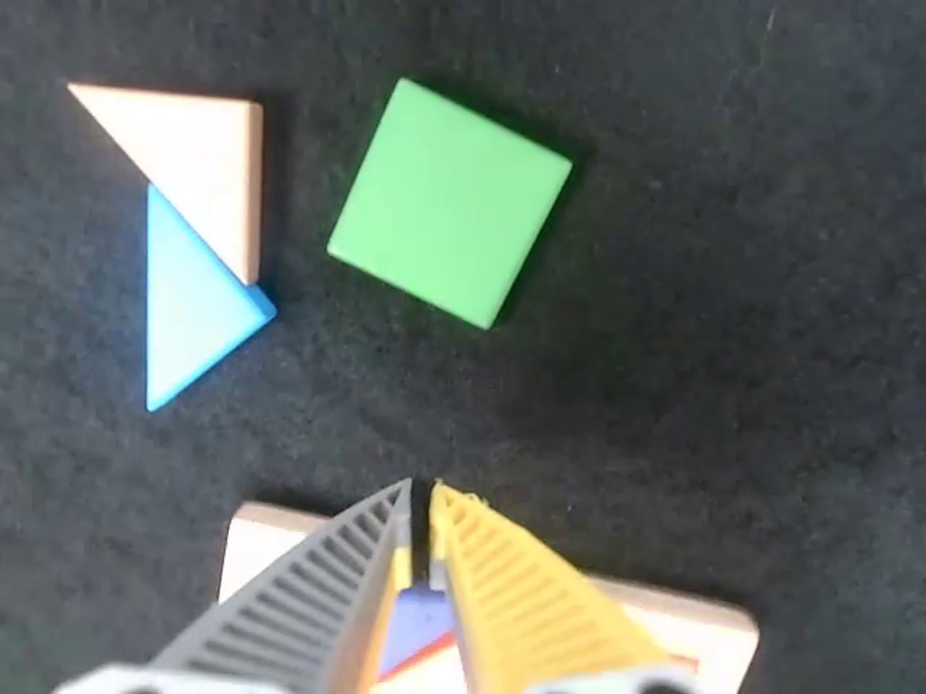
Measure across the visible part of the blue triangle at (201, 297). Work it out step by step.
Real span: about 2.1 cm
Opposite edges: (146, 297), (268, 297)
Apparent span = 268 - 146 = 122 px
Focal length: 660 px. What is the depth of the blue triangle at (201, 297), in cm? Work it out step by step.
Depth = focal length * real span / apparent span = 660 * 2.1 / 122 = 11.4 cm
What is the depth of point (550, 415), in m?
0.127
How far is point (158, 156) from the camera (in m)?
0.107
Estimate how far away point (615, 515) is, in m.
0.137
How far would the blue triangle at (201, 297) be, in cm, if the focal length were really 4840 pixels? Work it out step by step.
Depth = focal length * real span / apparent span = 4840 * 2.1 / 122 = 83.3 cm
